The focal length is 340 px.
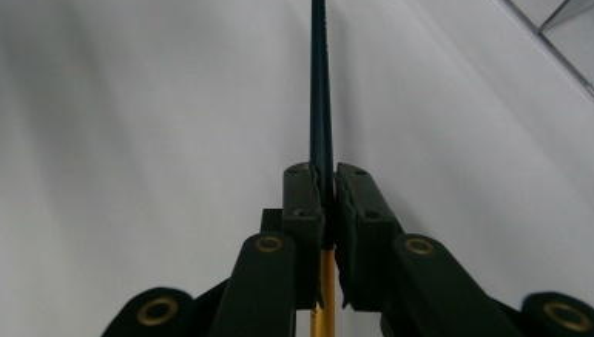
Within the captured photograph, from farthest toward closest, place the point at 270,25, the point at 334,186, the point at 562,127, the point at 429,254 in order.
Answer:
the point at 270,25
the point at 562,127
the point at 334,186
the point at 429,254

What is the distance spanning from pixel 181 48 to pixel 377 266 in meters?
0.136

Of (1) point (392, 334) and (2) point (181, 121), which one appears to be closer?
(1) point (392, 334)

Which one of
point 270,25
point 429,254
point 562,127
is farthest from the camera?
point 270,25

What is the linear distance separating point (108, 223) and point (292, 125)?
8.6 centimetres

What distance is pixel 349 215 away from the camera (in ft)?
0.257

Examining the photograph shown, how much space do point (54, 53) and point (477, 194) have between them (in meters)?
0.203

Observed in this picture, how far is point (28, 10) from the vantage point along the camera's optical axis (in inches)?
6.72

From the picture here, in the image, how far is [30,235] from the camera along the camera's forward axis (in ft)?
0.446

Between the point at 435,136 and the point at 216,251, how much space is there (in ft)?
0.323

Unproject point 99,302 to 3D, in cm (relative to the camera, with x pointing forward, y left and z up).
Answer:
(12.7, 7.6, -5.1)

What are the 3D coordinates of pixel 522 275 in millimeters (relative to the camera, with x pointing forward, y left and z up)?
(120, -80, -38)

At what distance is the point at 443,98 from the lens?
14.2 centimetres

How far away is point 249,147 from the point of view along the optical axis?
5.54 inches

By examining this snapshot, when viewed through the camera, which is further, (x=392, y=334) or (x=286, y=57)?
(x=286, y=57)

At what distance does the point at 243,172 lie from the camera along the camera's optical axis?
0.452 ft

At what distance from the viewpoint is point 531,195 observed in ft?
0.419

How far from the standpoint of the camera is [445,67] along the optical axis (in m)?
0.146

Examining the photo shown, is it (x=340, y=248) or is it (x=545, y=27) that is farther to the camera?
(x=545, y=27)

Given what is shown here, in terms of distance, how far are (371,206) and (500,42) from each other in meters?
0.119

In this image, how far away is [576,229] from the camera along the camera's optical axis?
0.405ft

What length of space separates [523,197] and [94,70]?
19.4cm

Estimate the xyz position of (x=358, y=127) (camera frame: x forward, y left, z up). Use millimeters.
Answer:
(140, -26, 17)
